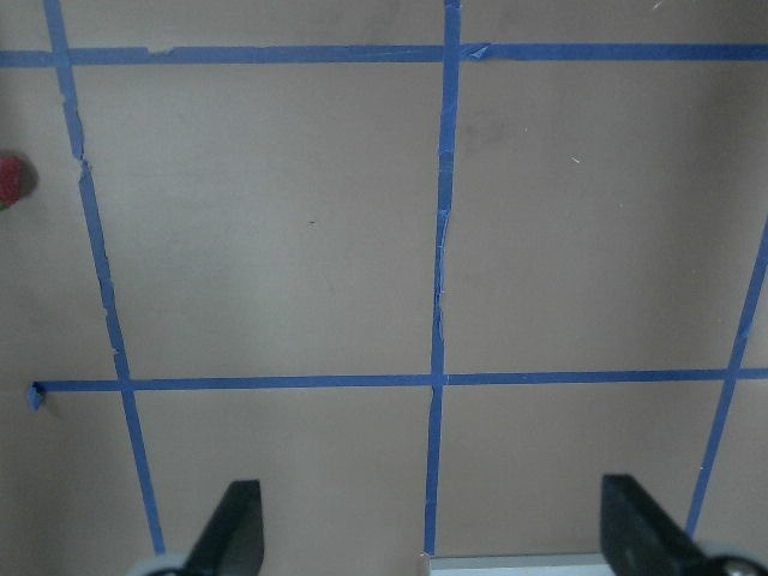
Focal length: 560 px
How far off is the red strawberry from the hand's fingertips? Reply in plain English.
Around 351 mm, I'd say.
